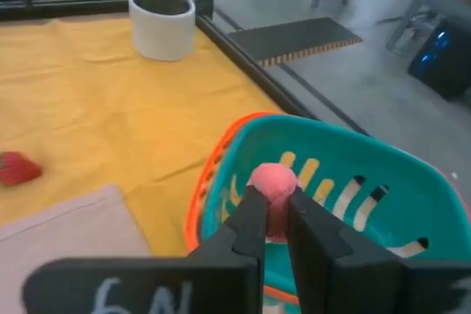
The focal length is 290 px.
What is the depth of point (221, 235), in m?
0.07
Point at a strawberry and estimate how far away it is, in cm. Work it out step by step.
Pixel: (17, 170)
Edge pixels: (6, 186), (7, 152)
Size in pixels = √((7 - 6)² + (186 - 152)²) = 34 px
Actual size ≈ 3.3 cm
Distance from the camera = focal length × actual size / size in pixels = 290 × 3.3 / 34 = 28.1 cm
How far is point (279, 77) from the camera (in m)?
2.01
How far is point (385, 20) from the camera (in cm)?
319.9
